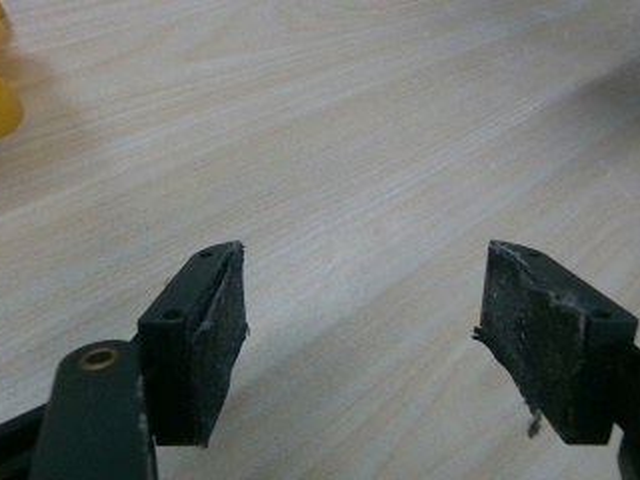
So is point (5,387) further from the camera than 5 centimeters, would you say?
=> yes
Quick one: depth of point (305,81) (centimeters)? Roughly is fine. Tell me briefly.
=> Estimated at 20 centimeters.
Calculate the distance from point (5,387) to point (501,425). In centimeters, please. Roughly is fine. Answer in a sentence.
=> I'd say 14 centimeters.
